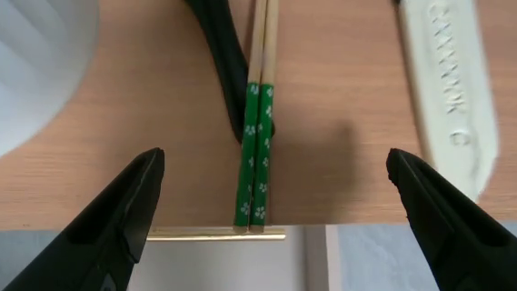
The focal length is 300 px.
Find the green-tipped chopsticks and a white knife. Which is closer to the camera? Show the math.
Green-tipped chopsticks: at (259, 136), depth ≈ 15.7 cm
White knife: at (447, 91), depth ≈ 18.8 cm
Depths: 15.7 < 18.8
Closer: green-tipped chopsticks
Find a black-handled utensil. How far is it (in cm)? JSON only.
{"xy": [225, 74], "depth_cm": 16.8}
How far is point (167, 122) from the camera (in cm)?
17.0
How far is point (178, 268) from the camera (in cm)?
53.9
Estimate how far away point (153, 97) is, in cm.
17.2
